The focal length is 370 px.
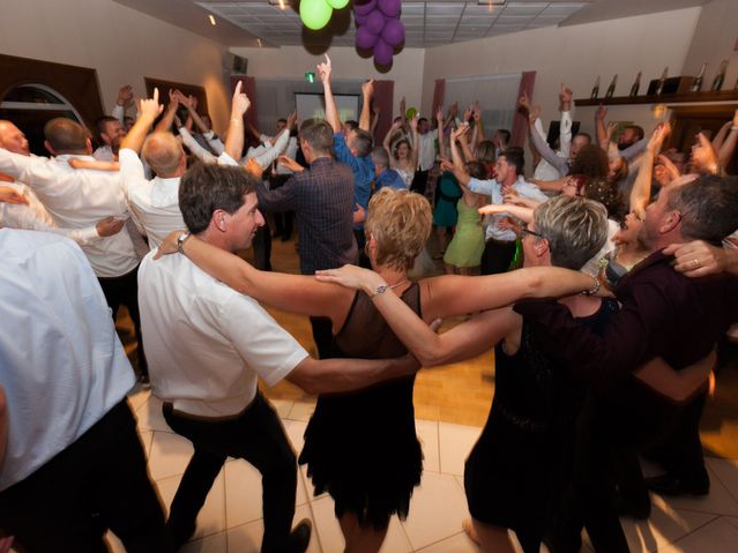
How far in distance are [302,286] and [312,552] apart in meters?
1.36

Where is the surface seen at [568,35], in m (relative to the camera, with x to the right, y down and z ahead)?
(3.11, -3.75, 5.73)

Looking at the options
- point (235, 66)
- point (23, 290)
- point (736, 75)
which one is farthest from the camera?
point (235, 66)

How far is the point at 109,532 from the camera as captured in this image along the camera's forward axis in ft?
5.75

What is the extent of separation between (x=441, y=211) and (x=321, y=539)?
13.5 ft

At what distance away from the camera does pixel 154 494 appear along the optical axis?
121 cm

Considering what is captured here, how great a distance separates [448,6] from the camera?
5.14 m

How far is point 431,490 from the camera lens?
1949 millimetres

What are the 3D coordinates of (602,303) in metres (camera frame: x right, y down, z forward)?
(0.73, 0.08, 1.15)

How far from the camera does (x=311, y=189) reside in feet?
7.70

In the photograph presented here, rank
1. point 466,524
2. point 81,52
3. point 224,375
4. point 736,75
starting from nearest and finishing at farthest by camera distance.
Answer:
point 224,375 → point 466,524 → point 736,75 → point 81,52

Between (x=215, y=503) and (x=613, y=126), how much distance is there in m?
4.77

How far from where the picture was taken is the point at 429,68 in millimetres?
8236

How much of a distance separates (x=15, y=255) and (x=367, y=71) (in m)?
9.04

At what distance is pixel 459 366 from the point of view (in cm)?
298

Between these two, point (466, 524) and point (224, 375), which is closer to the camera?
point (224, 375)

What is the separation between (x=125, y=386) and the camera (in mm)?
1111

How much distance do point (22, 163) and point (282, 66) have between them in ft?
26.2

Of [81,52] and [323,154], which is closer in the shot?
[323,154]

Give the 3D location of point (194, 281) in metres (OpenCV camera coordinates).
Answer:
(-0.51, 0.01, 1.07)

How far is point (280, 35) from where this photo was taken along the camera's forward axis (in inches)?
289

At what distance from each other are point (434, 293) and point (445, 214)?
13.4 ft

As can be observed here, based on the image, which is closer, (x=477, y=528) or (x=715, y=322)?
(x=715, y=322)
